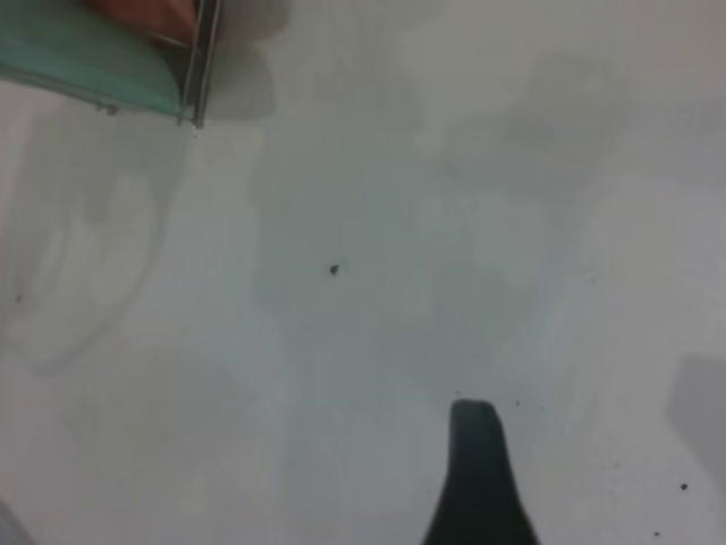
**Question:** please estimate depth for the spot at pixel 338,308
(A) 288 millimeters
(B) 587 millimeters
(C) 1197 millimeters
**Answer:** A

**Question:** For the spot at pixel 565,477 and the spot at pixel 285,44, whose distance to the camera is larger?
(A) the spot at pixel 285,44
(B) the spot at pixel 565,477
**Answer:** A

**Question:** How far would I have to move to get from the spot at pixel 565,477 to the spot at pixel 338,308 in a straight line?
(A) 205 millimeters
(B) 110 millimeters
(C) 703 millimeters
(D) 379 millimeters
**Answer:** B

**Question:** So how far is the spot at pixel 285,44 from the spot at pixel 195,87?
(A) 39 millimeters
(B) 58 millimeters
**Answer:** B

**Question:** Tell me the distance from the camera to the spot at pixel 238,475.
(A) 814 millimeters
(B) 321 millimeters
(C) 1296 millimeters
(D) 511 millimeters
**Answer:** B

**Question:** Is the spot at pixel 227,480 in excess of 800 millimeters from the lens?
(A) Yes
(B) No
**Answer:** B

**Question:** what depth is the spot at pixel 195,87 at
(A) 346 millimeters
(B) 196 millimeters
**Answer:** A

